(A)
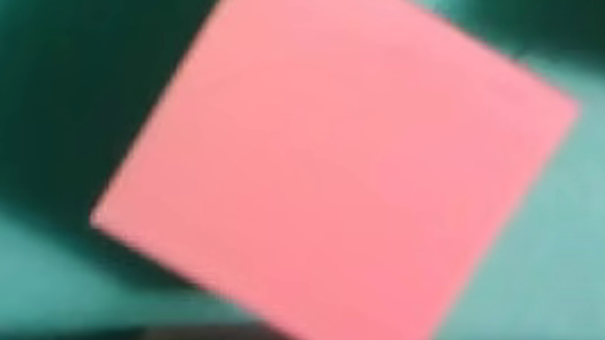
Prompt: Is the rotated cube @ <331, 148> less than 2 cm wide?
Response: No

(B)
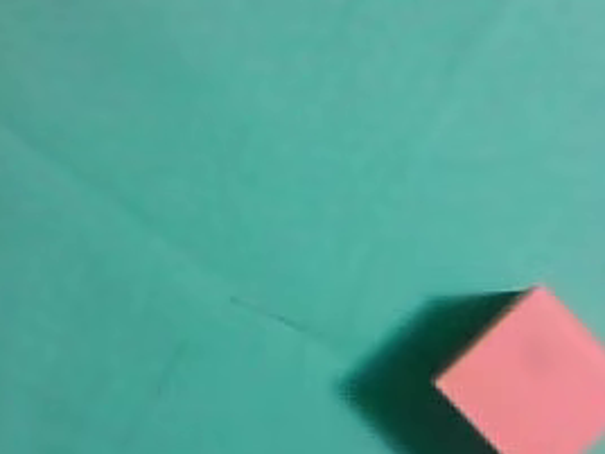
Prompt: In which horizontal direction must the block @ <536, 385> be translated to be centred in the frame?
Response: Left

